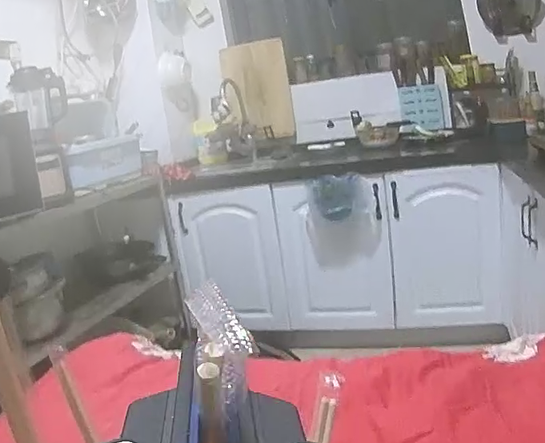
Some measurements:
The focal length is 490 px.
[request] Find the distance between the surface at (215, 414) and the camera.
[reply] It's about 9 centimeters away.
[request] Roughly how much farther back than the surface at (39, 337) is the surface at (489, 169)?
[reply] That's about 30 centimeters.
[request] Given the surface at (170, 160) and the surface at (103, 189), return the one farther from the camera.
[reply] Probably the surface at (170, 160).
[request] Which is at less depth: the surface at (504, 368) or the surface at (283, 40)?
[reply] The surface at (504, 368) is closer to the camera.
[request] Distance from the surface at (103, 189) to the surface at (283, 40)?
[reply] I'd say 127 centimeters.
